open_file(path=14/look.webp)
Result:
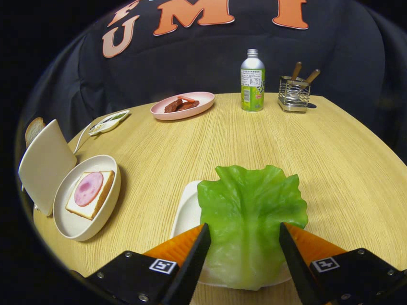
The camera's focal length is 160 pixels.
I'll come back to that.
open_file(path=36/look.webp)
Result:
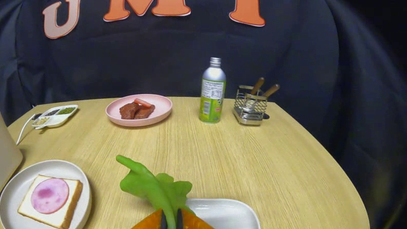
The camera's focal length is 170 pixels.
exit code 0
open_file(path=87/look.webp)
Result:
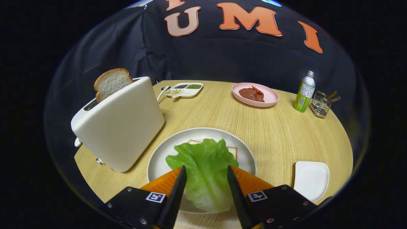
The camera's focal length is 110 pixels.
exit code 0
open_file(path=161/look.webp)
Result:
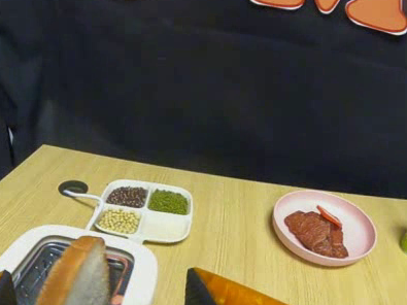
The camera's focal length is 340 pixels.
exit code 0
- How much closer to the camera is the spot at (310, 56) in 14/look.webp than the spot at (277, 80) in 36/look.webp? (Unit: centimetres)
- 30.2 centimeters
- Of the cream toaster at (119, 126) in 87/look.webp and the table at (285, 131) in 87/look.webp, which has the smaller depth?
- the cream toaster
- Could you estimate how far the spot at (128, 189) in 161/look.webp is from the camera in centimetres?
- approximately 58.6 centimeters
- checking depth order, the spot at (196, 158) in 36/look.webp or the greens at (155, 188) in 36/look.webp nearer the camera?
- the greens at (155, 188) in 36/look.webp
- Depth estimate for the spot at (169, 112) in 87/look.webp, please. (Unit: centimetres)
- approximately 38.3 centimeters
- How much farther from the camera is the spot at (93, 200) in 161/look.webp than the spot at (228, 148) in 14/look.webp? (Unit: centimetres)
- 28.0 centimeters
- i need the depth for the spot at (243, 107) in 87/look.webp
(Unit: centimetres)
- approximately 38.7 centimeters
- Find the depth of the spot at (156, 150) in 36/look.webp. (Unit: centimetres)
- approximately 34.1 centimeters
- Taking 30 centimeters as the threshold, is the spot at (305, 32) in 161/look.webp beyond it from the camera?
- yes
